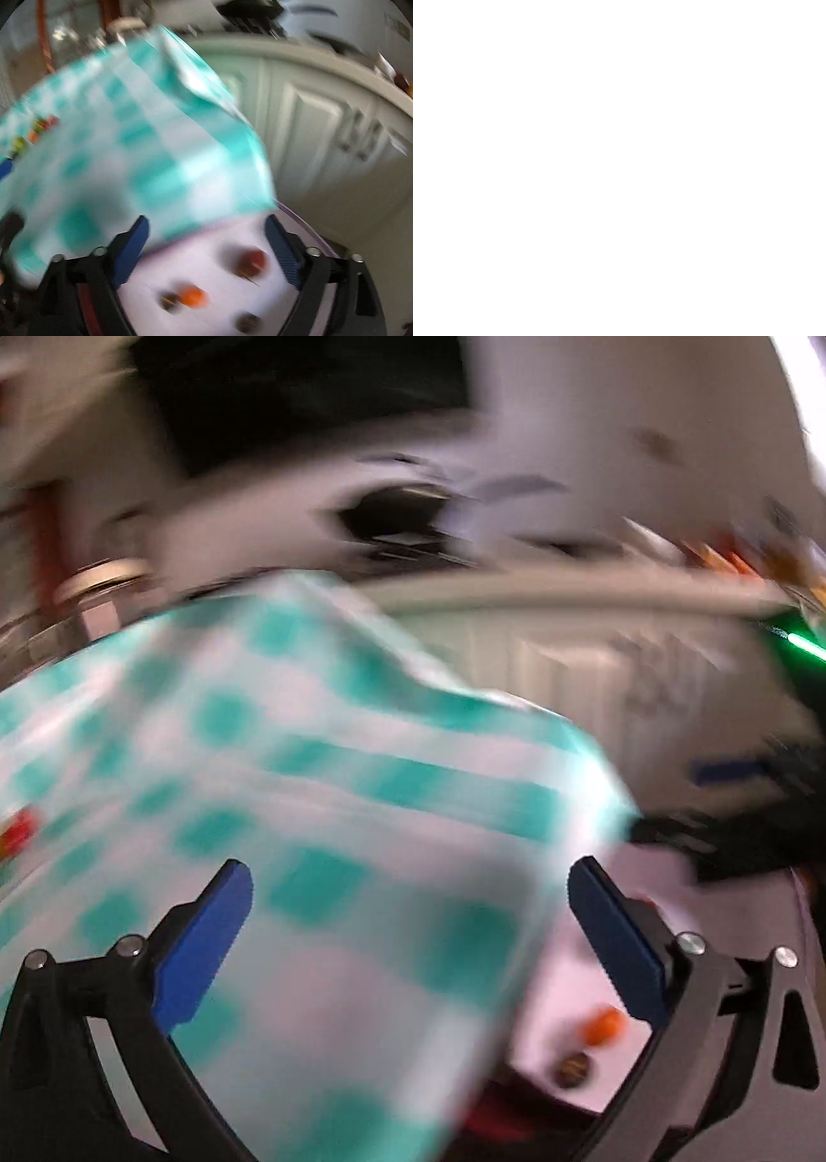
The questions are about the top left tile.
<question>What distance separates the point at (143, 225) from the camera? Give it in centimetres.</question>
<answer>9.5 centimetres.</answer>
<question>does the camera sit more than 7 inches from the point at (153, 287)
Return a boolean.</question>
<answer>True</answer>
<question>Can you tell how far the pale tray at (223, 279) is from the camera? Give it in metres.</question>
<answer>0.282 metres.</answer>
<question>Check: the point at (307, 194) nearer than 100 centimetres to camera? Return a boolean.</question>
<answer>True</answer>
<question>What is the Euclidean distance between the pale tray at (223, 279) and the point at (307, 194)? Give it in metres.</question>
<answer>0.439 metres.</answer>
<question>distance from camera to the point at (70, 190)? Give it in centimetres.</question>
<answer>17.8 centimetres.</answer>
